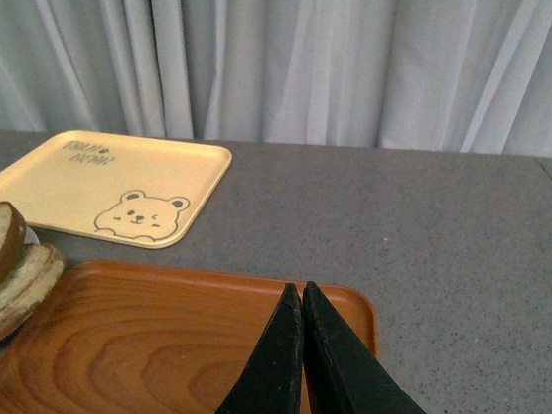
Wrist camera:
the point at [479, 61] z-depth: 52 cm
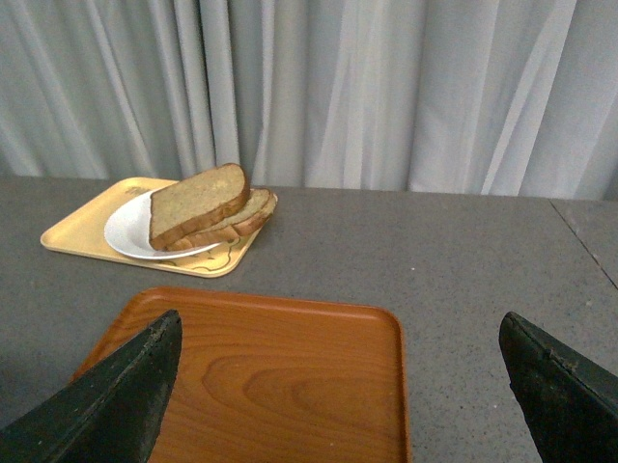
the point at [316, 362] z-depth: 38 cm
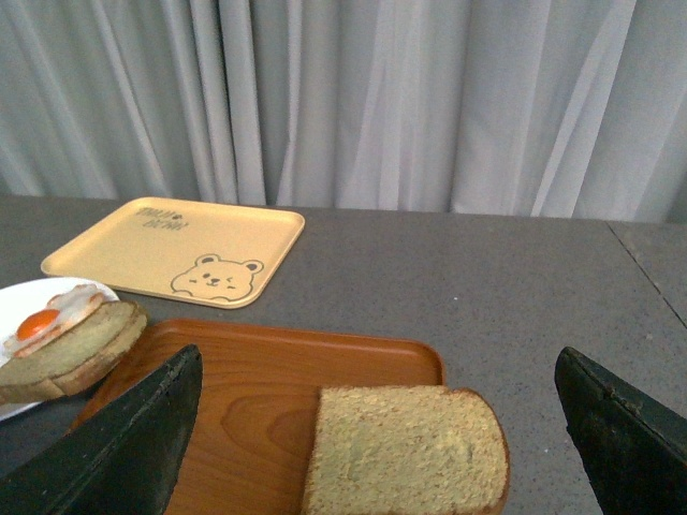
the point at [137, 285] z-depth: 54 cm
